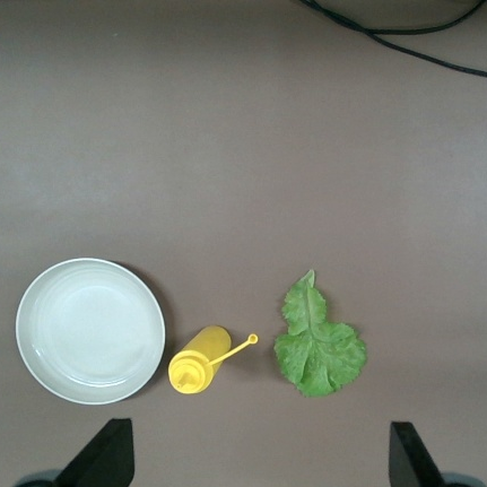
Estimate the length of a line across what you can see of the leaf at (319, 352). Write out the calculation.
Real span ~ 14.0 cm
Opposite edges: (284, 303), (343, 385)
Apparent span = sqrt((343 - 284)**2 + (385 - 303)**2) = 101 px
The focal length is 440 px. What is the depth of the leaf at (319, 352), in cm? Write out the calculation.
Depth = focal length * real span / apparent span = 440 * 14.0 / 101 = 61.0 cm
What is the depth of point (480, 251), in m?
0.593
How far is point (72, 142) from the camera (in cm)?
57.9
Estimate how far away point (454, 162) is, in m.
0.581
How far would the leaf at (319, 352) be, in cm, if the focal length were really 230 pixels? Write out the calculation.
Depth = focal length * real span / apparent span = 230 * 14.0 / 101 = 31.9 cm
